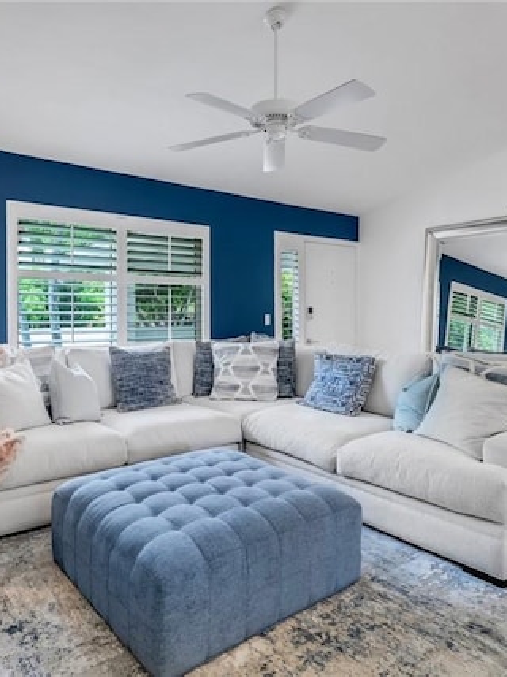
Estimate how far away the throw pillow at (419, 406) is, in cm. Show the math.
Edge pixels: (433, 372), (403, 432)
Real size ≈ 37.3 cm
Size in the image = sqrt((433 - 403)^2 + (432 - 372)^2) = 67 px
Focal length ≈ 500 px
Depth = focal length * real size / size in the image = 500 * 37.3 / 67 = 278.4 cm
